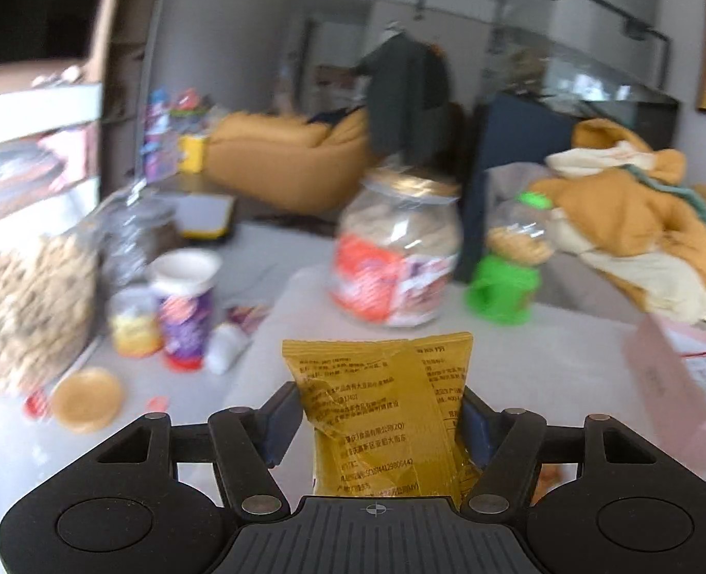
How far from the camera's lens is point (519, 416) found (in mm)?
93

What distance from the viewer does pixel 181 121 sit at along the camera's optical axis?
273.9cm

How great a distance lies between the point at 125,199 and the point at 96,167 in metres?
1.714

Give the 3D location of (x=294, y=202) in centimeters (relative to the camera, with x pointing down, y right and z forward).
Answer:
(-34.6, -24.1, 155.3)

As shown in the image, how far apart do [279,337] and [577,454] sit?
10.94 inches

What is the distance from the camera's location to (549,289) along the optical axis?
3.114 ft

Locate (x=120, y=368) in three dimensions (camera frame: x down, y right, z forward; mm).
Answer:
(97, -287, 406)

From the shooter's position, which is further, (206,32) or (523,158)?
(206,32)

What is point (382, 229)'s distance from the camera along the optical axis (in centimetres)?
34.0

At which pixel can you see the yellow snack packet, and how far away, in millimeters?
[380,413], 127 millimeters

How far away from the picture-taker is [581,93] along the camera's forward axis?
4.652ft

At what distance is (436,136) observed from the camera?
1.370 m

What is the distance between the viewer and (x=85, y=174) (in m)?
1.647

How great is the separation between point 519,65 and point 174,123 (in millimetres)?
2532

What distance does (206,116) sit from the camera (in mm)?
3096

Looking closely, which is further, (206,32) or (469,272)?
(206,32)

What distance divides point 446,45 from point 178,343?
16.589 ft

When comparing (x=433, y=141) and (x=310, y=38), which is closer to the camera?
(x=433, y=141)
